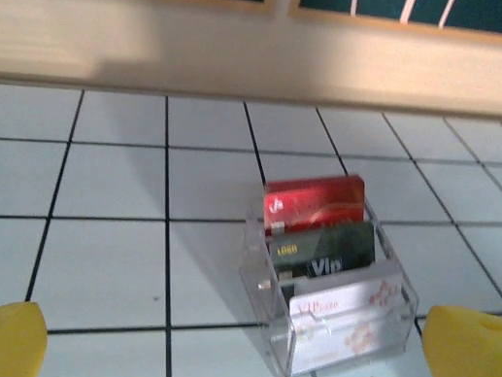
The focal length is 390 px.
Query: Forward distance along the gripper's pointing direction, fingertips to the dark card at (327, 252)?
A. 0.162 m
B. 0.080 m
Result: A. 0.162 m
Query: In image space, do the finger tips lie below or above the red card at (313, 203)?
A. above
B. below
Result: B. below
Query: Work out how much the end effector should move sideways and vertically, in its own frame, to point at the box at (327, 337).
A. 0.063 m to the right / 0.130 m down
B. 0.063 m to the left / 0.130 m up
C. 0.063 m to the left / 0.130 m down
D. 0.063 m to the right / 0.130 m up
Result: A. 0.063 m to the right / 0.130 m down
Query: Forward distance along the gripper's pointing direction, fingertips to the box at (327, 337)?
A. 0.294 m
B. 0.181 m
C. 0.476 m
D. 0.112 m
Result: D. 0.112 m
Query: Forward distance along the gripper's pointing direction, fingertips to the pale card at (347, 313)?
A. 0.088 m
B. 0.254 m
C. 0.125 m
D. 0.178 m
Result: C. 0.125 m
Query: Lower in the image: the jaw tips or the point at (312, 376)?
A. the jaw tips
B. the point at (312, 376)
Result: B. the point at (312, 376)
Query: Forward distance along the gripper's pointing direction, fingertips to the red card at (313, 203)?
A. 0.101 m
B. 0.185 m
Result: B. 0.185 m
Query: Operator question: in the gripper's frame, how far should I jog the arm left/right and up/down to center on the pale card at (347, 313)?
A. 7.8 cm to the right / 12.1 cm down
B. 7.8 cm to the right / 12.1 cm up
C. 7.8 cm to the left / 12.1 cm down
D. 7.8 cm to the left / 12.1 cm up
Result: A. 7.8 cm to the right / 12.1 cm down
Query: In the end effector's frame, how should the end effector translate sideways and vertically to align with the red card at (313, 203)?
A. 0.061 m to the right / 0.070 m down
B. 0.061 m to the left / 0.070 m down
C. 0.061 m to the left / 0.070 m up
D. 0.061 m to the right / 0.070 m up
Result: A. 0.061 m to the right / 0.070 m down
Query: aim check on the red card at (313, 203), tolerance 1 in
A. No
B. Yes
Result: A. No
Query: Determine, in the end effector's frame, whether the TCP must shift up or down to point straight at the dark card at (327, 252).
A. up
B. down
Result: B. down
